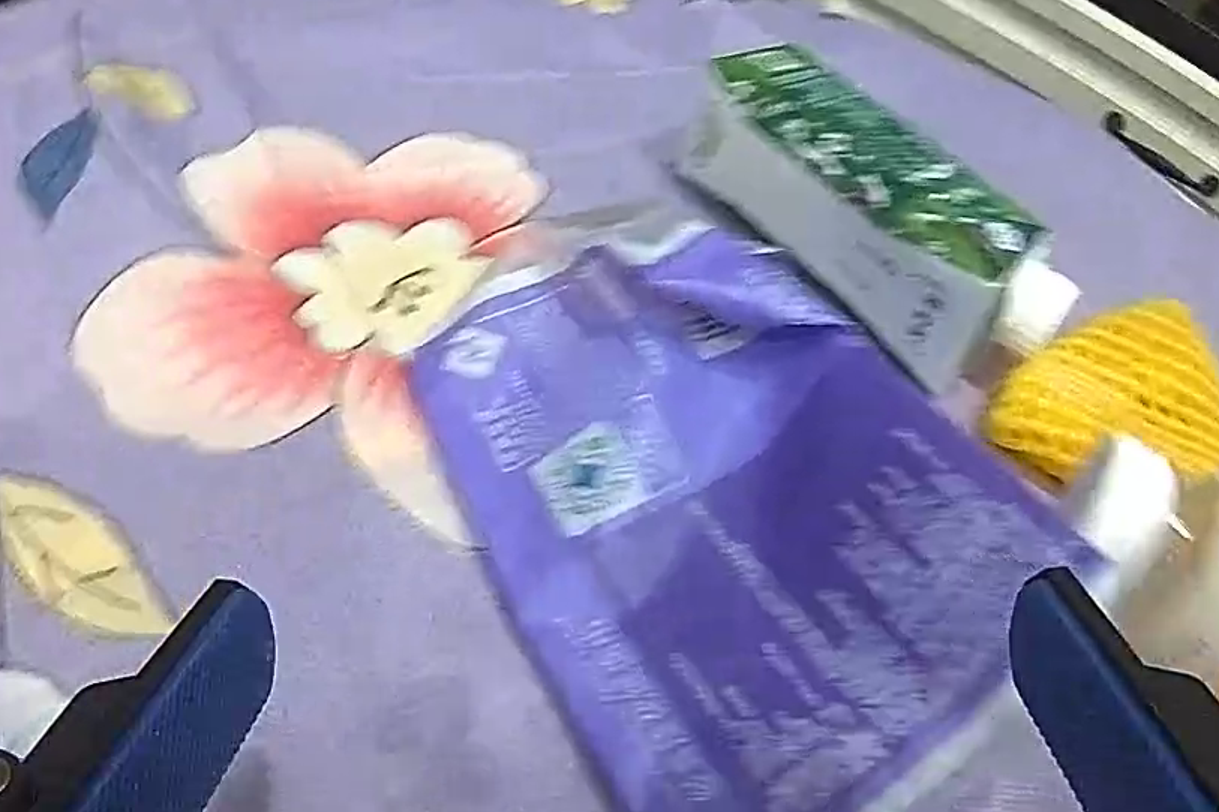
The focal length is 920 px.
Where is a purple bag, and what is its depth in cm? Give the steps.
Pixel: (759, 570)
Endpoints: (547, 681), (899, 370)
Span in the image = √((899 − 547)² + (681 − 370)²) = 470 px
Actual span ≈ 9.9 cm
Depth = focal length × actual span / span in the image = 920 × 9.9 / 470 = 19.4 cm
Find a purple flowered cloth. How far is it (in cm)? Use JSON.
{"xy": [51, 319], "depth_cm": 20.9}
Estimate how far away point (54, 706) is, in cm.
14.2
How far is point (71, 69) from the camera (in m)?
0.290
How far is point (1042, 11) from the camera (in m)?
0.663
